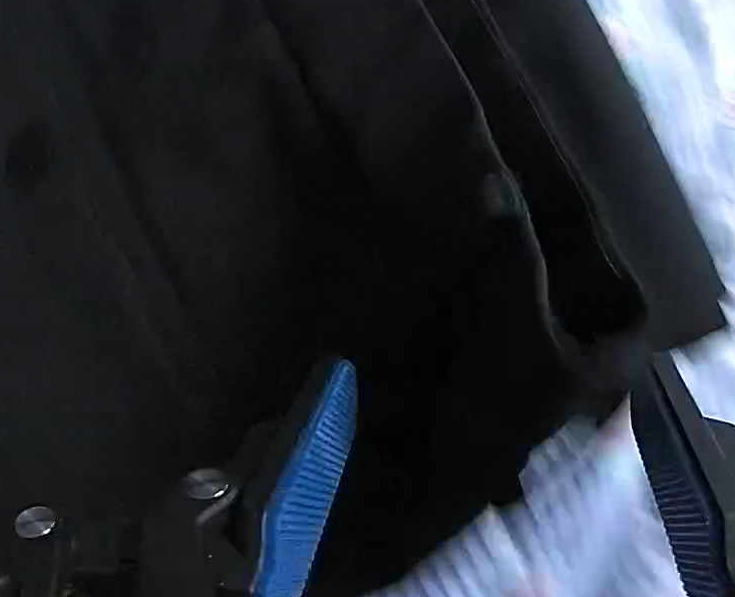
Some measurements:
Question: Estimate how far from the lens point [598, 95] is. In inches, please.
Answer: 7.1 in

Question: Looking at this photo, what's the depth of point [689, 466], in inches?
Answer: 3.0 in

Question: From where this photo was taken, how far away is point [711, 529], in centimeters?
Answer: 6.5 cm

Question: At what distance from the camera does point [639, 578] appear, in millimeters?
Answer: 189 mm

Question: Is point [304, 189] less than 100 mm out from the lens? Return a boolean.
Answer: False

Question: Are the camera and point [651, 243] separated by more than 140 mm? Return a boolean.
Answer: True

